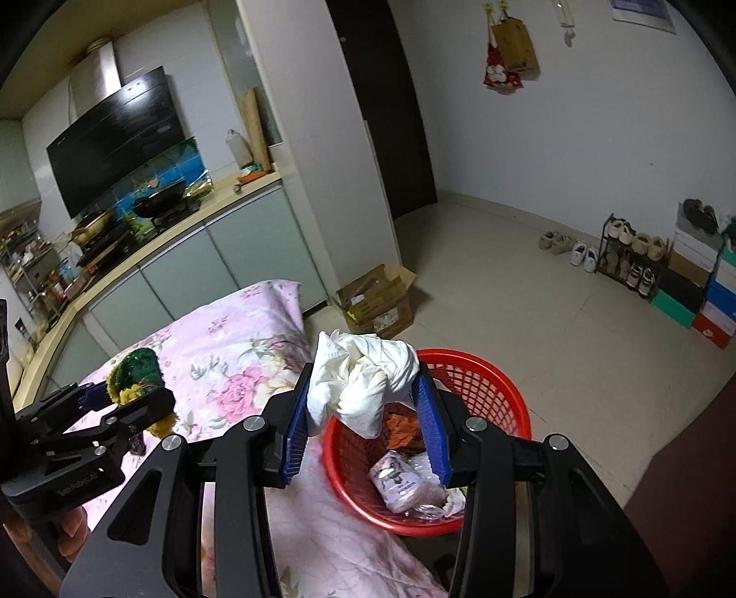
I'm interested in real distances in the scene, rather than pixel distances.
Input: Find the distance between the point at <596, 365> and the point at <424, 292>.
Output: about 91.9 centimeters
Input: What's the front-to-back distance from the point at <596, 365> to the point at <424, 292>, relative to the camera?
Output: about 62.1 centimeters
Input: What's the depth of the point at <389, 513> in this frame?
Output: about 23.0 centimeters
